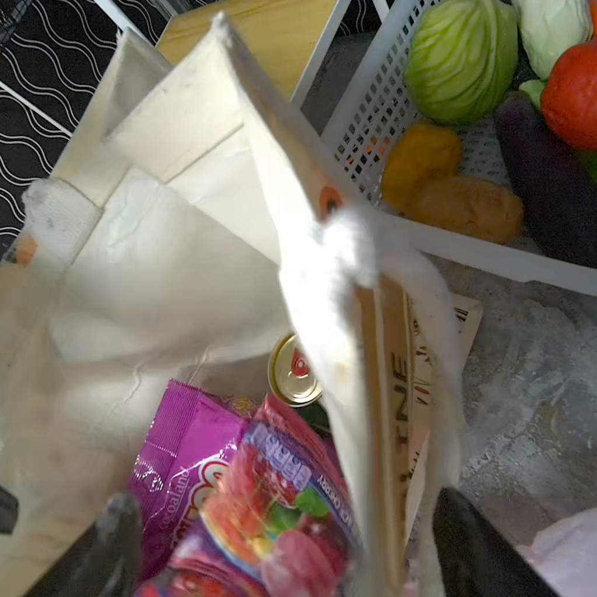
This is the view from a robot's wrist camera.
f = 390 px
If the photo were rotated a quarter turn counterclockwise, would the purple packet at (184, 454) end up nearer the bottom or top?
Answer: Bottom.
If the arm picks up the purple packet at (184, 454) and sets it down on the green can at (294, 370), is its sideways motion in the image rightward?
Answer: Yes.
